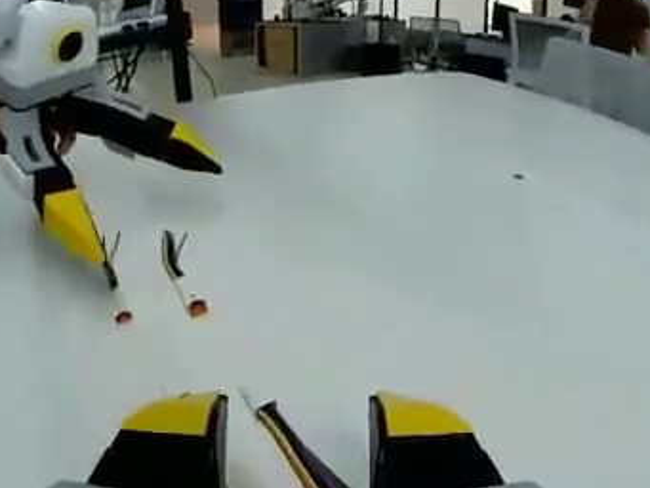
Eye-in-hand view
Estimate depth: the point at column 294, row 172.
37.6 cm
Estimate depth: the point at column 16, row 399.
14.4 cm
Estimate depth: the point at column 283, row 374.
18.0 cm
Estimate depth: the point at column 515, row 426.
15.4 cm
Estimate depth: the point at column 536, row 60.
173.8 cm
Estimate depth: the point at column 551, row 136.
53.1 cm
